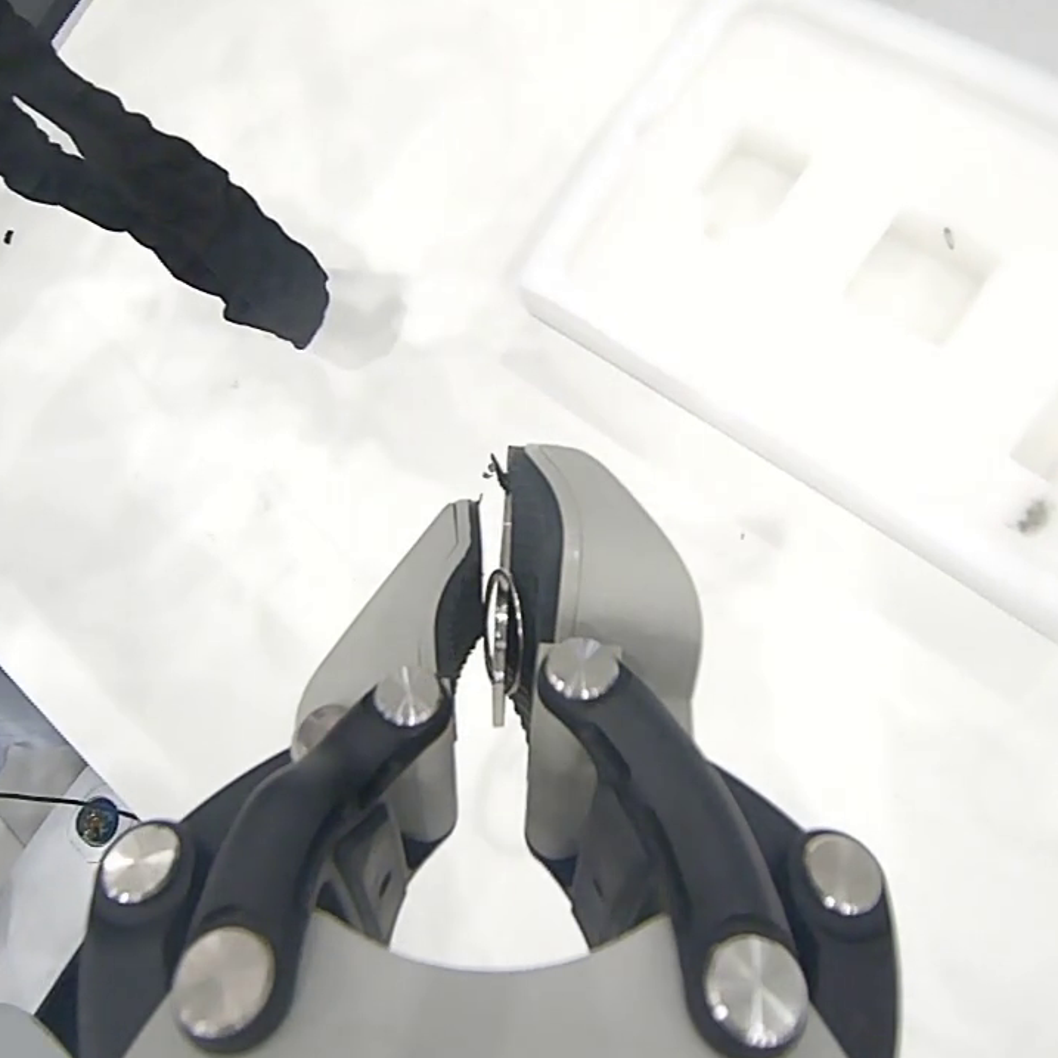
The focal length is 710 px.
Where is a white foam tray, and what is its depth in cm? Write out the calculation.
Location: (1007, 319)
Edges: (810, 483), (1056, 82)
Size in pixels = √((1056 − 810)² + (483 − 82)²) = 470 px
Physical size ≈ 21.6 cm
Distance from the camera = focal length × physical size / size in pixels = 710 × 21.6 / 470 = 32.6 cm
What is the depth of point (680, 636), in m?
0.092
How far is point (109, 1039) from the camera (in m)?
0.060
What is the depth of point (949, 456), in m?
0.303
